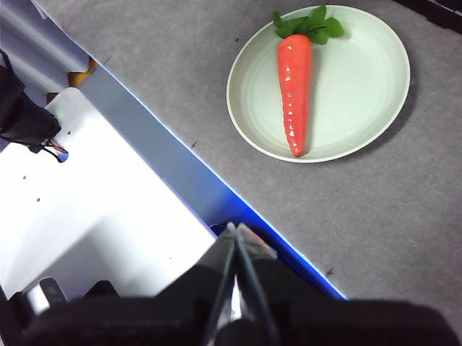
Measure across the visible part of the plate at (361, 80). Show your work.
Physical span ~ 19.5 cm
Edge pixels: (229, 112), (407, 60)
Apparent span = sqrt((407 - 229)**2 + (112 - 60)**2) = 185 px
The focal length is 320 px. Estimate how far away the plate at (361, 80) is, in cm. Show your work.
Depth = focal length * physical span / apparent span = 320 * 19.5 / 185 = 33.7 cm
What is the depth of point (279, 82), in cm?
39.7
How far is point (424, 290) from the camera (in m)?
0.29
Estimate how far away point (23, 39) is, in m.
1.16
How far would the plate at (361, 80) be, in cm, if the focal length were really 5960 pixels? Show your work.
Depth = focal length * physical span / apparent span = 5960 * 19.5 / 185 = 628.2 cm
